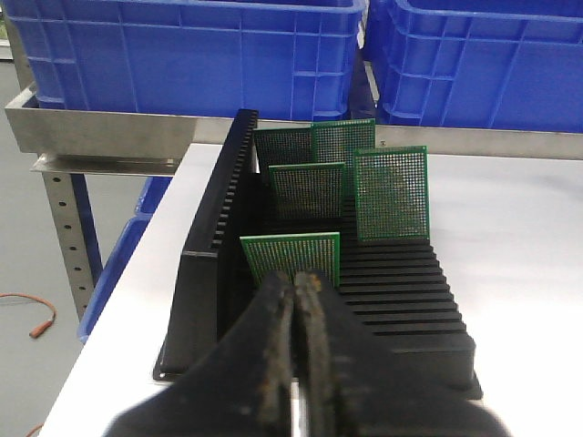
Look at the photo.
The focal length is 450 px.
I want to know how far the spot at pixel (446, 29) is from the camera. 0.521 metres
How far away does the spot at pixel (344, 28) sit from the point where this was shot? 0.523 metres
Can you tell how far the spot at pixel (400, 336) is from the camera? 0.282 metres
